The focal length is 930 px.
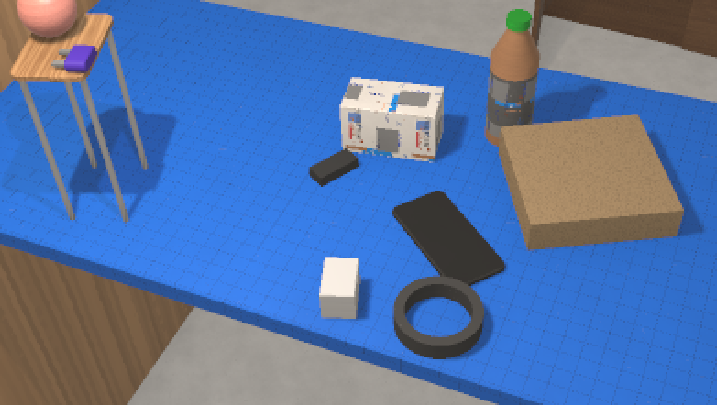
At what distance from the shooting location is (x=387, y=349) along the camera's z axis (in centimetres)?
102.8

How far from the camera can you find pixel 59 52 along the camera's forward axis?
104.0 centimetres

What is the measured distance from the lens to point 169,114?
1.348 metres

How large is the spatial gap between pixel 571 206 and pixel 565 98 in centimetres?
27.2

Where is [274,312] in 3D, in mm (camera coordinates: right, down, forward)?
(-98, 128, 1072)

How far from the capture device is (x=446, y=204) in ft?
3.866

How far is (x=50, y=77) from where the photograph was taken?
1024mm

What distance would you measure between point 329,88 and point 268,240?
0.315m

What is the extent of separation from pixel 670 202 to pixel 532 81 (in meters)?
0.229

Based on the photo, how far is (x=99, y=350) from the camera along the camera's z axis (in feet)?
6.060

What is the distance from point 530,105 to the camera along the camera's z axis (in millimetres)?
1225

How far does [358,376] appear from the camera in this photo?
80.17 inches

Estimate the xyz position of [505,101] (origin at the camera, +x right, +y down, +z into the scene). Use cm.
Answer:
(18.9, -13.0, 121.1)

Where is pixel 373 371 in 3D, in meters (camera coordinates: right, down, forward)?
(0.032, 0.374, 2.046)

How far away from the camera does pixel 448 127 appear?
1300 mm
